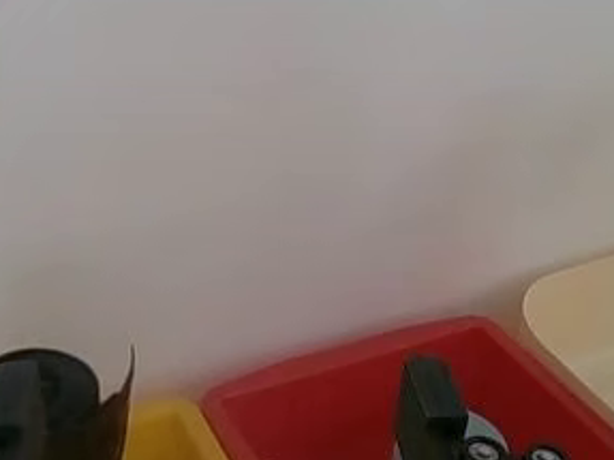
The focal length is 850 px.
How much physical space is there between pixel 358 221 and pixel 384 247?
0.029 meters

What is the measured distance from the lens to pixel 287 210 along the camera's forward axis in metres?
0.429

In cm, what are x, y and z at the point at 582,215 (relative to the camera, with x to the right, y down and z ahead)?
(17.1, -0.8, 55.0)

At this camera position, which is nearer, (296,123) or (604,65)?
(296,123)

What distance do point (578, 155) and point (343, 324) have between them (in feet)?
0.564

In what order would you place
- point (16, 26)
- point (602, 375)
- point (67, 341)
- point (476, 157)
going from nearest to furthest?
point (16, 26)
point (67, 341)
point (476, 157)
point (602, 375)

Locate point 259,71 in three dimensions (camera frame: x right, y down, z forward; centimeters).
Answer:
(-2.2, -7.0, 38.4)

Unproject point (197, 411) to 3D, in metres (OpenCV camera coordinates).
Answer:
(-0.056, 0.094, 0.427)

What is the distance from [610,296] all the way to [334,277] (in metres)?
0.211

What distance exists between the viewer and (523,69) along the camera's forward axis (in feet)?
1.526

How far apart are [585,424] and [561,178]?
0.493ft

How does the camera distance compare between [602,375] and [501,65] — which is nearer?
[501,65]

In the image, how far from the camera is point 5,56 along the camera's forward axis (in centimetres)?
32.0

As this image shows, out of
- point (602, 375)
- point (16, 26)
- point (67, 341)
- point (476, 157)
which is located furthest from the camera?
point (602, 375)

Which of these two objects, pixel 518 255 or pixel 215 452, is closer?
pixel 215 452

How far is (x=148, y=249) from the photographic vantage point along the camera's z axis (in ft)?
1.300

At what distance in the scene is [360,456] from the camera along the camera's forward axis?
0.501 meters

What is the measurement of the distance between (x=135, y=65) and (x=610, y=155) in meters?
0.313

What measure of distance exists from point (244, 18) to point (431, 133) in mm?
132

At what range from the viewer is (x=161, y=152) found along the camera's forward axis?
1.234 ft

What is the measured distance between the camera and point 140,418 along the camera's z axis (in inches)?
16.47

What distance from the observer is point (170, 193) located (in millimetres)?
388

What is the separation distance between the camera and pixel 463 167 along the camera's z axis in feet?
1.568
